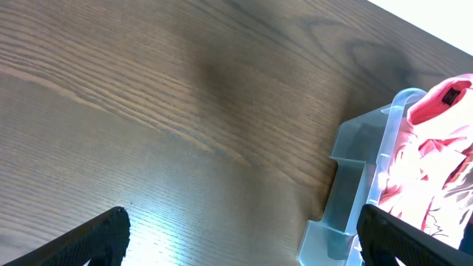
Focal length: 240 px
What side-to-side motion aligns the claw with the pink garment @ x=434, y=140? That's 20.8 centimetres to the right.
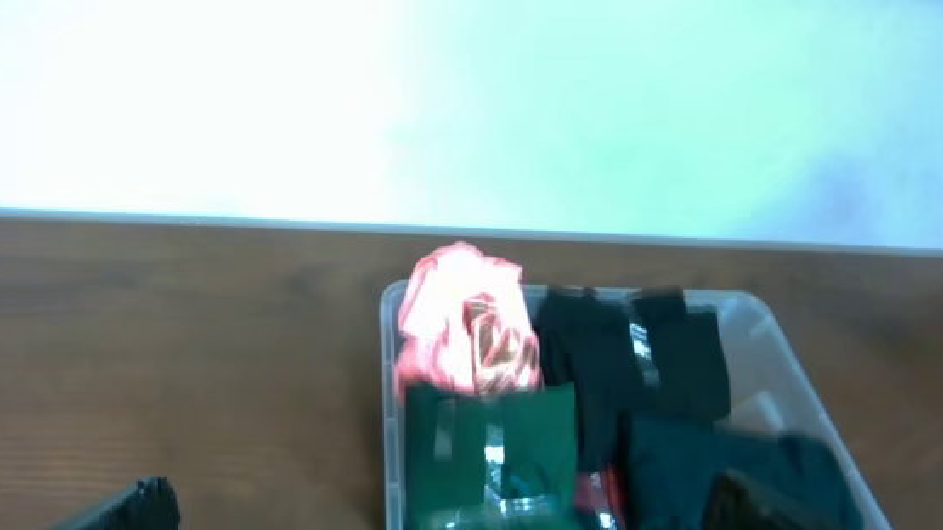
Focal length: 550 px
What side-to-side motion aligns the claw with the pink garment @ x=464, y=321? That's 3.0 centimetres to the right.
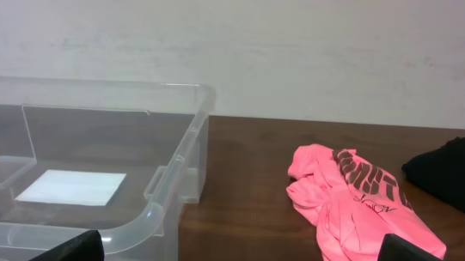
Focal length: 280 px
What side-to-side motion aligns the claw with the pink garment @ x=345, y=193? That's 12.2 centimetres to the right.
